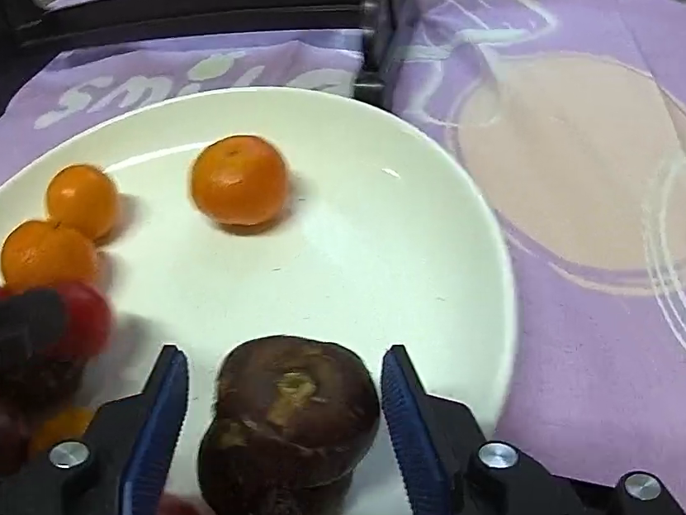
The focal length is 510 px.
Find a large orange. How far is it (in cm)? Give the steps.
Location: (239, 175)
Opposite edges: (191, 181), (287, 181)
Size in the image = 287 - 191 = 96 px
Physical size ≈ 4.2 cm
Distance from the camera = focal length × physical size / size in the image = 510 × 4.2 / 96 = 22.3 cm
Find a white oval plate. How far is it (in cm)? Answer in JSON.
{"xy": [390, 250], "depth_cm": 19.7}
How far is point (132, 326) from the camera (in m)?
0.202
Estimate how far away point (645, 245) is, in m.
0.171
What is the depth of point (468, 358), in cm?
14.4
